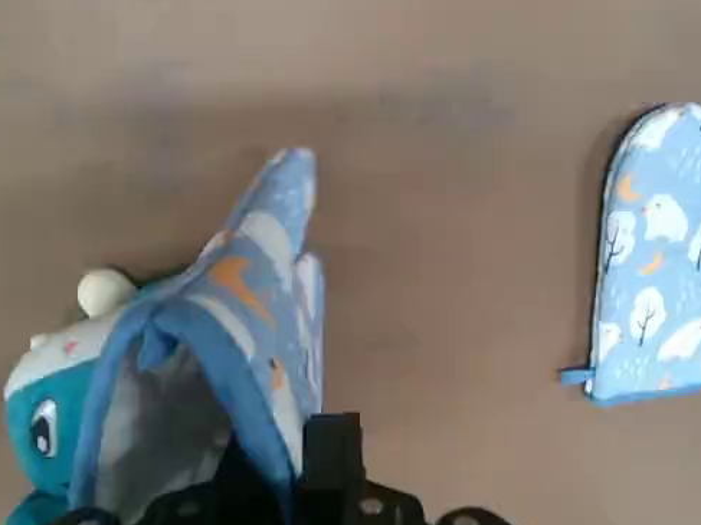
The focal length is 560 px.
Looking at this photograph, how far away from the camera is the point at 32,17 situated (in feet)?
1.07

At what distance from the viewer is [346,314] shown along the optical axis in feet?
1.44

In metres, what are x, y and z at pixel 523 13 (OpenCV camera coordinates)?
(0.119, -0.172, 0.388)

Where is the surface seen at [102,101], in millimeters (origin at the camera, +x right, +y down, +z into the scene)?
(-158, -103, 350)

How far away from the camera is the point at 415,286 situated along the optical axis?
17.51 inches

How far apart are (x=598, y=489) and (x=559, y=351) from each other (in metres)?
0.18

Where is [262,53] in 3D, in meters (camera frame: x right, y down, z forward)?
(-0.057, -0.135, 0.360)

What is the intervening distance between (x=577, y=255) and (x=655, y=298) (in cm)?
8.0

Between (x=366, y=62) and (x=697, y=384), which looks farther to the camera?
(x=697, y=384)

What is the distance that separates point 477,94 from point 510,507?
15.86 inches

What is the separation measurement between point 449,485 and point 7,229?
1.417ft

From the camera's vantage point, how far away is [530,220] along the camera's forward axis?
1.461 ft

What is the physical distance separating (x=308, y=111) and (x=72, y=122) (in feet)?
0.50

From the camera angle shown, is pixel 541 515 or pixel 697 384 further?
pixel 541 515

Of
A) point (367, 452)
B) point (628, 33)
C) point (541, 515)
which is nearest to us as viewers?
point (628, 33)

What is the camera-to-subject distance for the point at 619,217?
437 millimetres

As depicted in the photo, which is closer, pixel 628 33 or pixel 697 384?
pixel 628 33

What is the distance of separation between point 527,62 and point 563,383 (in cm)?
28.5

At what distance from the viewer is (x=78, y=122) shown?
0.35 m

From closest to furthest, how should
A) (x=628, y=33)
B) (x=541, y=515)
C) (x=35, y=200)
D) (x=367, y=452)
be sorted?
(x=35, y=200)
(x=628, y=33)
(x=367, y=452)
(x=541, y=515)

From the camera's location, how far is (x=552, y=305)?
18.84 inches

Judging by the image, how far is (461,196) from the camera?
0.43 m

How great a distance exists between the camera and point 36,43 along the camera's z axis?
33.1 cm
